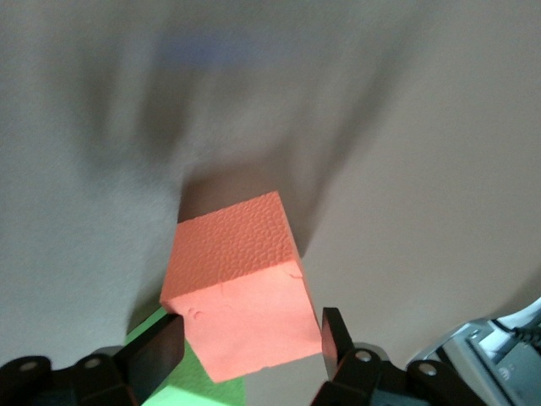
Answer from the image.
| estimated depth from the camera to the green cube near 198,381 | 176 mm |
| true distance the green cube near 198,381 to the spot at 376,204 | 142 mm |
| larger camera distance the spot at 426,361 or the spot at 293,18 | the spot at 293,18 |
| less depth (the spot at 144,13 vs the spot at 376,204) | the spot at 144,13 |
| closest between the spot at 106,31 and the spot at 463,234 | the spot at 106,31 |
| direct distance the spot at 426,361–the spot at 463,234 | 149 mm |
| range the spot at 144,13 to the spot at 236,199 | 92 mm |
